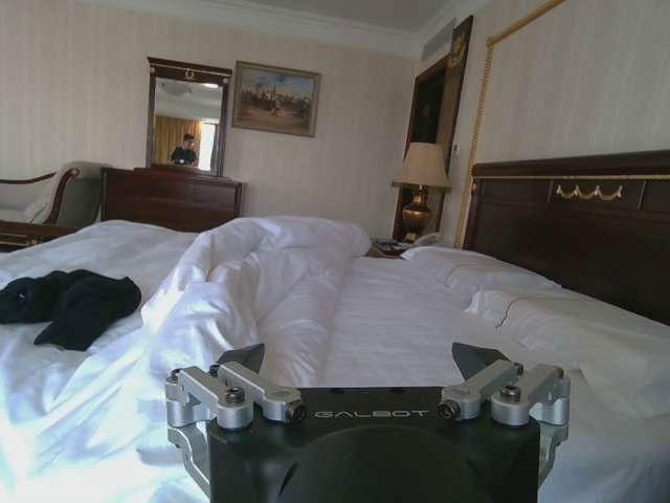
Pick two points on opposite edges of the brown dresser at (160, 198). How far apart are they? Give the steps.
Physical size ≈ 113.6 cm
Endpoints: (103, 193), (240, 206)
Size in pixels = sqrt((240 - 103)^2 + (206 - 193)^2) = 138 px
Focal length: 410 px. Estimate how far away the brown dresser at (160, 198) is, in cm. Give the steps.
Distance from the camera = focal length * physical size / size in pixels = 410 * 113.6 / 138 = 337.5 cm
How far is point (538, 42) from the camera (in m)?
2.100
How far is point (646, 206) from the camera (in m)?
1.356
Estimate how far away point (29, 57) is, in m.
3.590
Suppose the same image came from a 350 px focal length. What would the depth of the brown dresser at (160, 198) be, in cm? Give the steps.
Distance from the camera = focal length * physical size / size in pixels = 350 * 113.6 / 138 = 288.1 cm
